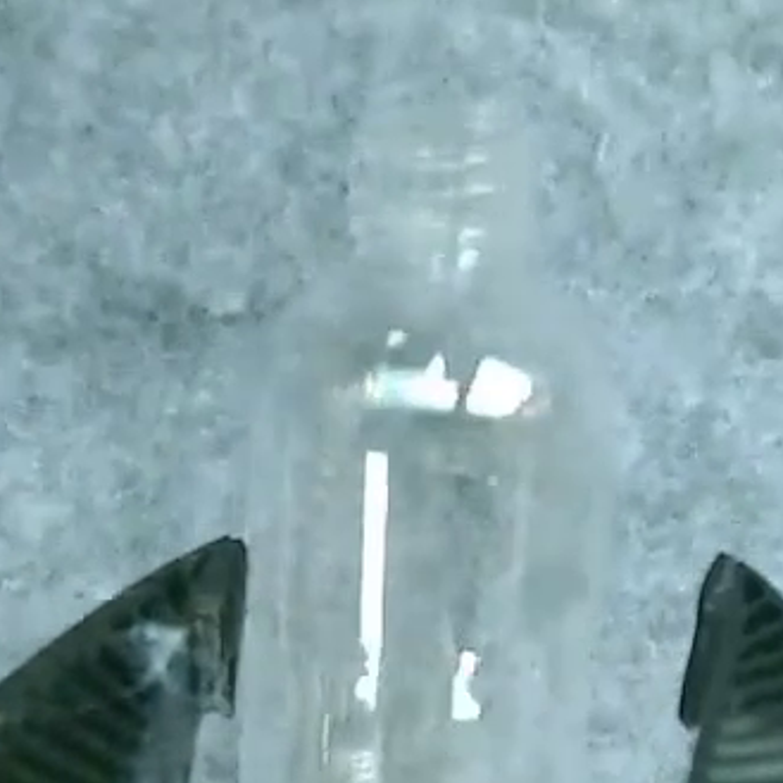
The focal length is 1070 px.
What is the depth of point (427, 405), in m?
0.135
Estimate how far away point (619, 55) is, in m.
0.135
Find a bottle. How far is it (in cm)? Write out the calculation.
Position in the image: (431, 489)
Endpoints: (248, 512), (607, 530)
Size in pixels = √((607 − 248)² + (530 − 512)²) = 359 px
Physical size ≈ 5.0 cm
Distance from the camera = focal length × physical size ÷ size in pixels = 1070 × 5.0 ÷ 359 = 14.9 cm
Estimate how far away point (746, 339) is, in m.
0.144
